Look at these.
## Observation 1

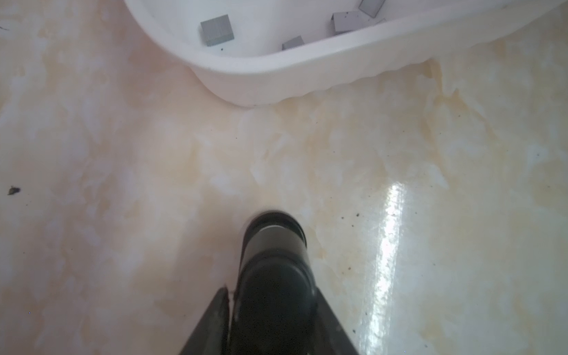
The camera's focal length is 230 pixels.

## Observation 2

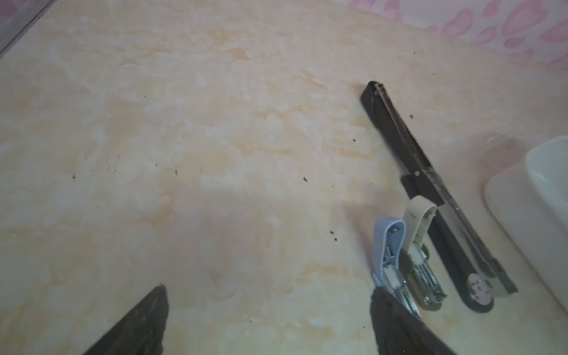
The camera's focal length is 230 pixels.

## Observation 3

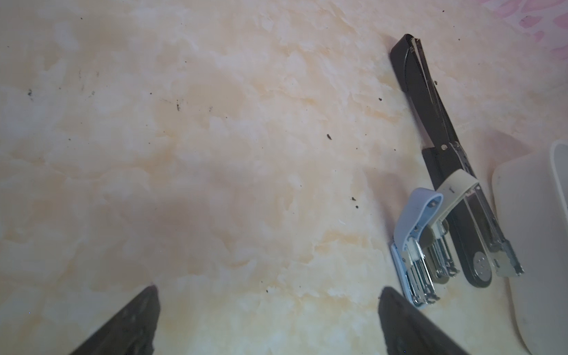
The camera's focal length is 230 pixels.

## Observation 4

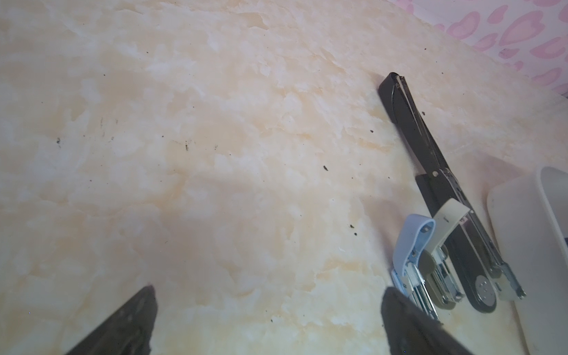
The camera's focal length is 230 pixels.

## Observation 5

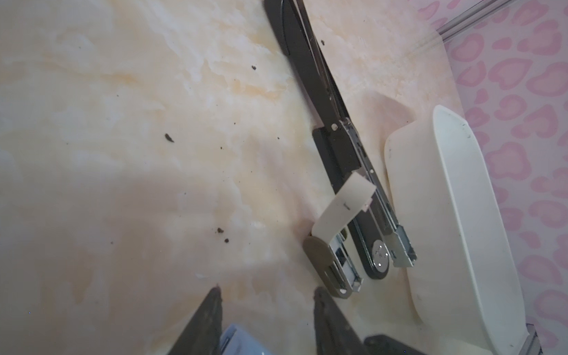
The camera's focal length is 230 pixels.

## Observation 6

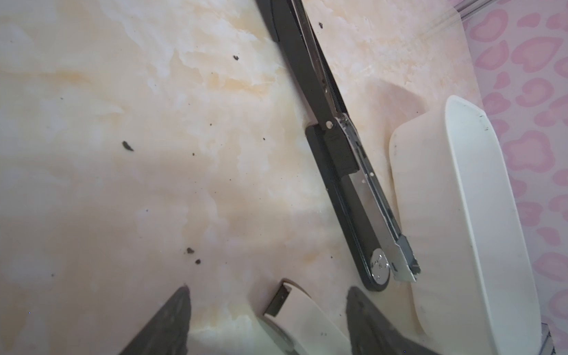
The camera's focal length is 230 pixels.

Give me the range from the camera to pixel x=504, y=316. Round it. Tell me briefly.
Roughly 27 cm.
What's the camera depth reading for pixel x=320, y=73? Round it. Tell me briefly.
Roughly 18 cm from the viewpoint.
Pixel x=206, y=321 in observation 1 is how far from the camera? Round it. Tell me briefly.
7 cm from the camera.
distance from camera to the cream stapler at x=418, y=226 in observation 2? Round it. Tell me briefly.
Roughly 23 cm from the viewpoint.
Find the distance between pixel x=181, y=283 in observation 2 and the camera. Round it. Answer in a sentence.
The camera is 20 cm from pixel x=181, y=283 in observation 2.
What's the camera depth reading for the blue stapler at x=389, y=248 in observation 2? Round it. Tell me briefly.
About 24 cm.
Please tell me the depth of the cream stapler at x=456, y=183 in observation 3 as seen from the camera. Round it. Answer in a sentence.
It's about 20 cm away.
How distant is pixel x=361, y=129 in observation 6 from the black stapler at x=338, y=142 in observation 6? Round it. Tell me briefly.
About 8 cm, straight-line.
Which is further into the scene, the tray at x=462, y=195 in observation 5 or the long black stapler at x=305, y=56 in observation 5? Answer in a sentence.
It's the tray.
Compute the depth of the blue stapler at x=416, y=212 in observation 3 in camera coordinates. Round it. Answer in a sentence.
The blue stapler at x=416, y=212 in observation 3 sits about 20 cm away.
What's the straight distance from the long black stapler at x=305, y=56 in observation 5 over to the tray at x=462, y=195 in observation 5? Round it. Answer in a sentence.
The distance is about 31 cm.
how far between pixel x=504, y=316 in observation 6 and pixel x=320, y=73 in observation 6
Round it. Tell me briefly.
About 31 cm, straight-line.
